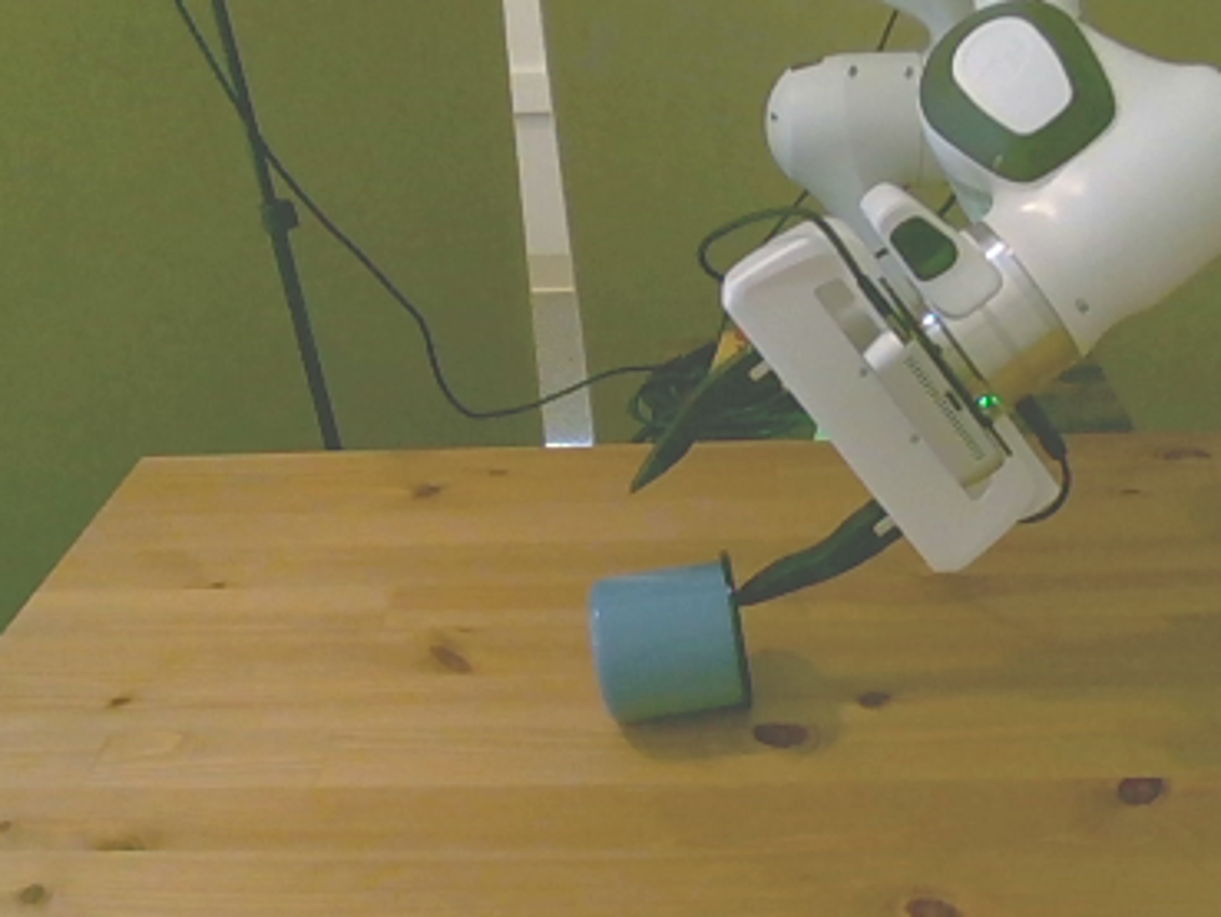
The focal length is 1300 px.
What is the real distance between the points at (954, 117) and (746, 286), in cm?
13.3
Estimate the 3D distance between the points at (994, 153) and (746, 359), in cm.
15.5
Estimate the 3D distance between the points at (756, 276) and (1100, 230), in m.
0.16
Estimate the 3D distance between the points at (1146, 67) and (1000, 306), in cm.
13.5
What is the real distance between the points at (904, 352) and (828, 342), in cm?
3.9
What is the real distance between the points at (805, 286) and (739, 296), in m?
0.03
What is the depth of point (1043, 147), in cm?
61.8
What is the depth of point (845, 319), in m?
0.65
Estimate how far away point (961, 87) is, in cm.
63.9
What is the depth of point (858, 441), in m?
0.67
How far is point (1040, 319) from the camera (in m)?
0.62
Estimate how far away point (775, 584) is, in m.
0.70
